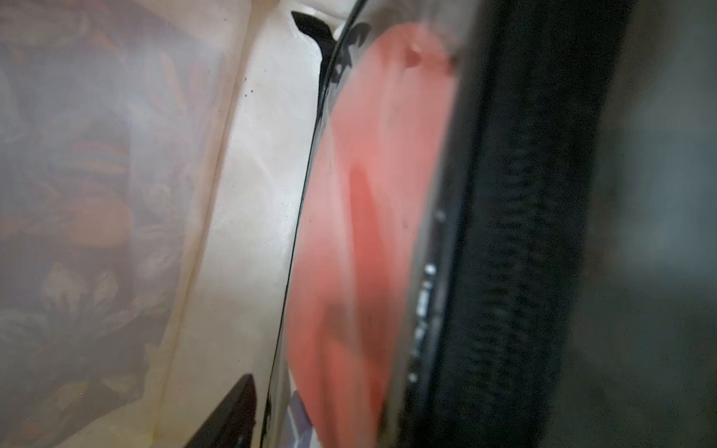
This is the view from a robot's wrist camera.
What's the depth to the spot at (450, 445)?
5.7 cm

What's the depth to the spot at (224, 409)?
6.9 cm

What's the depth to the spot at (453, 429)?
5.6 cm

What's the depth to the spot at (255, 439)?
7.1 cm

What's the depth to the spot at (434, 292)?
6.1 cm

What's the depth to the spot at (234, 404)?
7.1 cm

